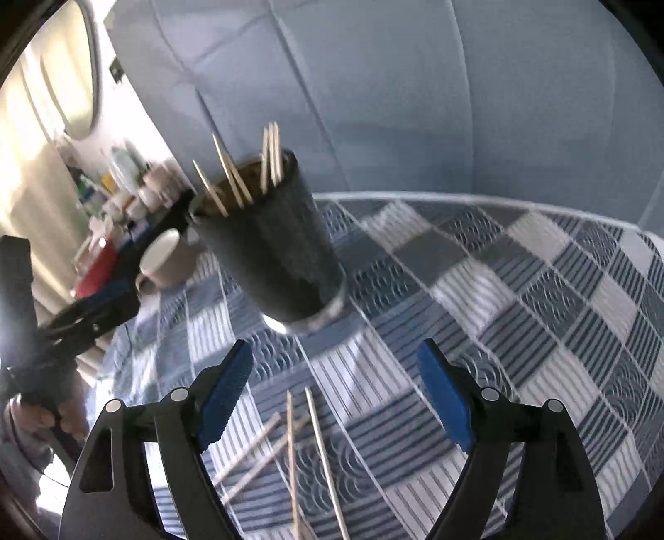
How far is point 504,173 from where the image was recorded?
10.46 inches

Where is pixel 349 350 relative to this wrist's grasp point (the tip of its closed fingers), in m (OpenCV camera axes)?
(0.017, 0.037, 0.118)

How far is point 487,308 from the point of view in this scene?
0.23 m

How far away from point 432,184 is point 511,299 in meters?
0.20

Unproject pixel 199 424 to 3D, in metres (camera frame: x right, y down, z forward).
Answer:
(-0.041, 0.046, 0.062)

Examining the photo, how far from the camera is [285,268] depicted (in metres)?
0.21

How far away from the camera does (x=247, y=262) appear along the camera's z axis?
7.79 inches

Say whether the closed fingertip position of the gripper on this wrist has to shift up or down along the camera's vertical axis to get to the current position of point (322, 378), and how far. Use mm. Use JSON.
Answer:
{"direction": "down", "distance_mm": 63}

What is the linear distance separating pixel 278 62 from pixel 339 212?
24.9 cm

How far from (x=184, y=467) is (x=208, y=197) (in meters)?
0.23

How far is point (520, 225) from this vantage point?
272 mm

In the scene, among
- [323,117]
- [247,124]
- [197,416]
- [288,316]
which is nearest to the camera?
[197,416]

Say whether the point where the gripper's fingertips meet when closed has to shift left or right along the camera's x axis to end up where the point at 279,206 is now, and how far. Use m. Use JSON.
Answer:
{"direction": "left", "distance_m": 0.038}

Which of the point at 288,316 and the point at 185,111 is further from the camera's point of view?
the point at 185,111

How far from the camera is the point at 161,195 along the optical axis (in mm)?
493

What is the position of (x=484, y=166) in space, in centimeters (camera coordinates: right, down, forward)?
(20.4, -14.5, 27.3)

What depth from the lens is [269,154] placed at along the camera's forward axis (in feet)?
0.69

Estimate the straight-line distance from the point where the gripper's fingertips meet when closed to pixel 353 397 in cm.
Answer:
11.5

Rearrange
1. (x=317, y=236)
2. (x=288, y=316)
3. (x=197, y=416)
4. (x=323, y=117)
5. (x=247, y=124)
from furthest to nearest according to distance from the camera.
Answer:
1. (x=247, y=124)
2. (x=323, y=117)
3. (x=288, y=316)
4. (x=317, y=236)
5. (x=197, y=416)

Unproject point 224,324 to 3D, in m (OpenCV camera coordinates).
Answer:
(-0.143, 0.065, 0.317)

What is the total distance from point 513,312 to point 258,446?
0.29 m

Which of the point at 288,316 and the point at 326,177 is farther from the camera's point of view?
the point at 326,177

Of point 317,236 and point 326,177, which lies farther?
point 326,177

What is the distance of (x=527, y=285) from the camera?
0.22 m

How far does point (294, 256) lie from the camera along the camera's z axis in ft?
0.68

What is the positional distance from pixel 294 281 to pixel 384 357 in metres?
0.11

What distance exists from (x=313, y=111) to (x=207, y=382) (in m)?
0.34
